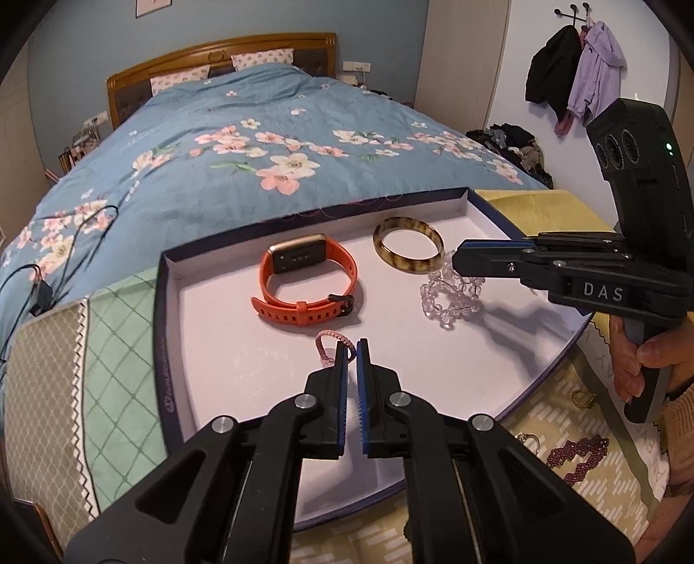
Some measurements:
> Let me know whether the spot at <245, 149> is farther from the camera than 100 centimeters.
no
